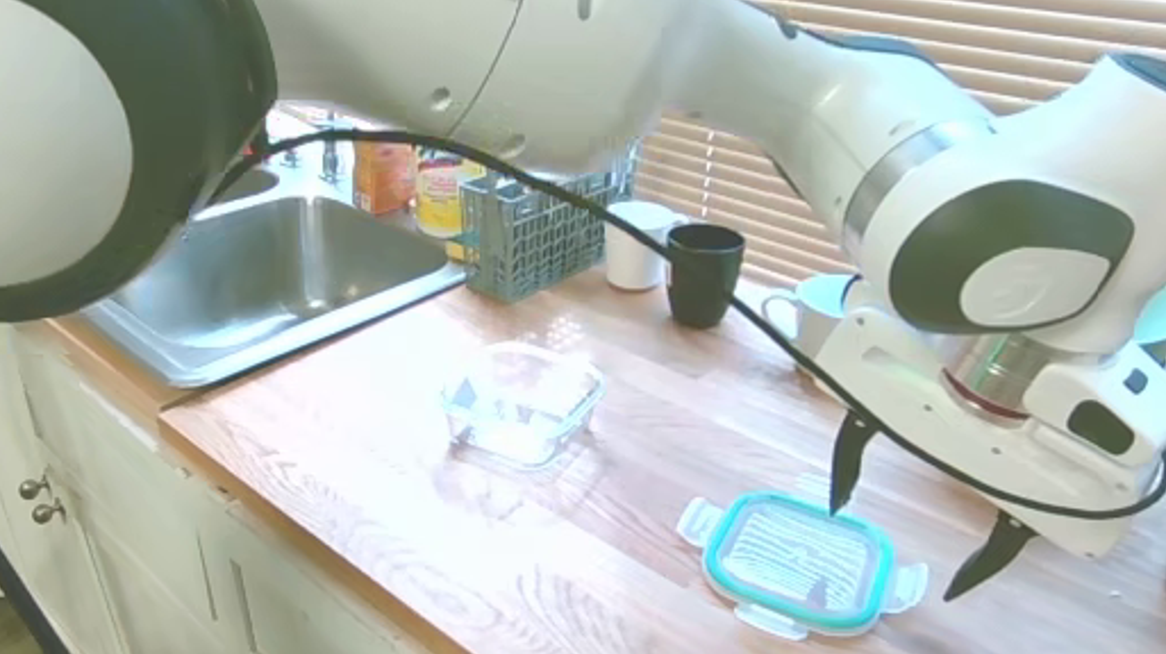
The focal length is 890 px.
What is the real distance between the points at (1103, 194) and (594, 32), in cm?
25.3
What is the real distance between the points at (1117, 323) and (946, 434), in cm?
12.1
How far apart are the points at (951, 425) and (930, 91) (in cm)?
20.9
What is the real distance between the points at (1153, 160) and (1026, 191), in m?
0.06
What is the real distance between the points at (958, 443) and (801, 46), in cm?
25.8
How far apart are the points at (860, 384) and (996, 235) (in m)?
0.21
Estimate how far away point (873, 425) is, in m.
0.58
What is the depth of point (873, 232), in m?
0.41
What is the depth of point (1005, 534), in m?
0.54
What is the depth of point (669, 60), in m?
0.30
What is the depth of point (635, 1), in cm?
27.9
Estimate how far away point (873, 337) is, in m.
0.55
